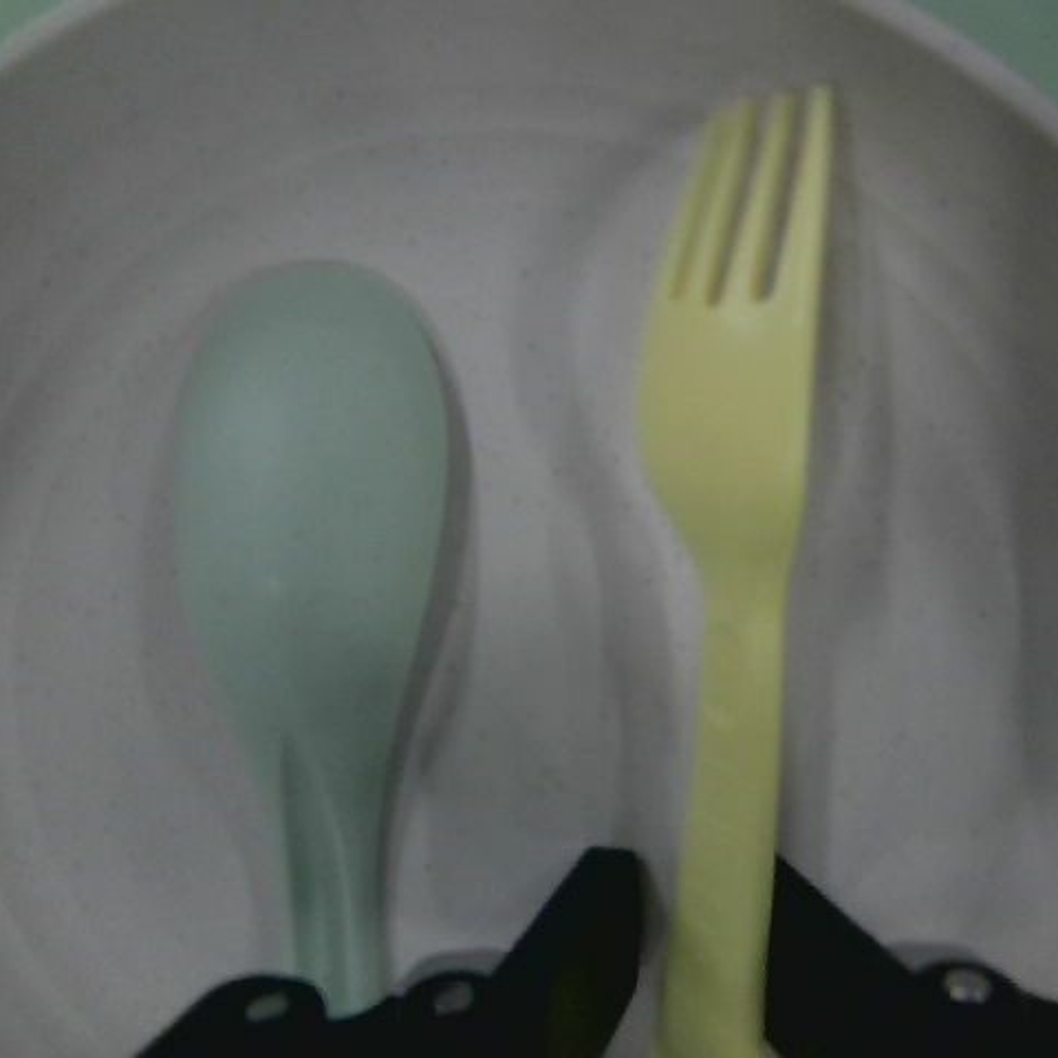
[request] I'd like the real length of the pale grey-green spoon, please. Use meters.
[reply] about 0.085 metres
[request] Can I get the width of the pale grey-green spoon in meters?
[reply] about 0.028 metres
[request] What's the distance between the pale grey-green spoon at (311,486) and the white plate at (1039,660) in meters?
[reply] about 0.099 metres
